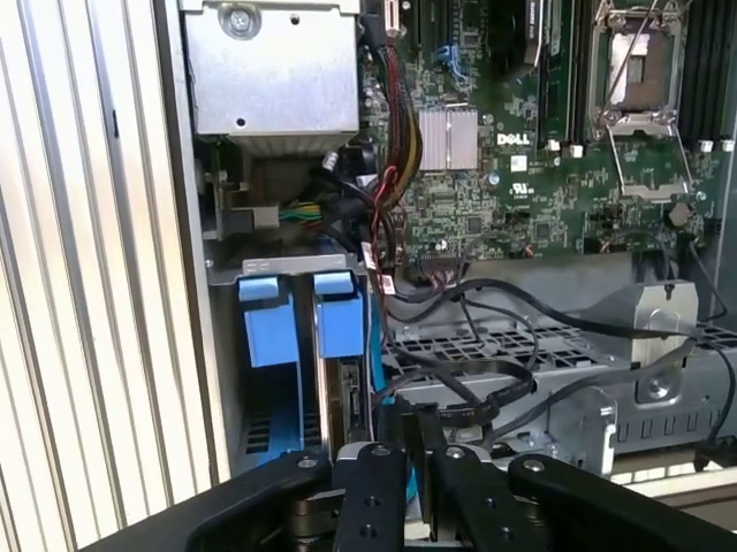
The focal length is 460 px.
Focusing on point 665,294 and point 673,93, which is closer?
point 665,294

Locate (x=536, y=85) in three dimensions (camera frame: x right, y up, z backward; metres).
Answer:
(0.127, 0.148, -0.340)

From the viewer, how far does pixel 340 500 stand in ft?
0.314

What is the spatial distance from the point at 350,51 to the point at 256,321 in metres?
0.117

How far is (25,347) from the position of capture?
12.54 inches

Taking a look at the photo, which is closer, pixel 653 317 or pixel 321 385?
pixel 321 385

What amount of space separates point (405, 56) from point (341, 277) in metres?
0.200

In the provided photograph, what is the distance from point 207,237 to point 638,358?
11.29 inches

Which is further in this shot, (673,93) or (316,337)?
(673,93)

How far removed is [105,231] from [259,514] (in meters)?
0.292

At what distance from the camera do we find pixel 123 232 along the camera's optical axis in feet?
1.051

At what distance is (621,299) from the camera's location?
1.039 feet

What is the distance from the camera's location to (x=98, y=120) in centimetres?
30.5

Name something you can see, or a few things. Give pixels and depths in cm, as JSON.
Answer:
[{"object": "perforated grey drive cage", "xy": [554, 345], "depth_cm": 34.2}, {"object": "disk", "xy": [342, 403], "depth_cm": 21.9}]

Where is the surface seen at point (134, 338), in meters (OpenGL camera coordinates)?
(-0.172, -0.042, -0.334)

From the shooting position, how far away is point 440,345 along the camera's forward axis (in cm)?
35.3

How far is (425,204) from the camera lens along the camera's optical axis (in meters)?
0.340

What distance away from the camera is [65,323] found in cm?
32.2
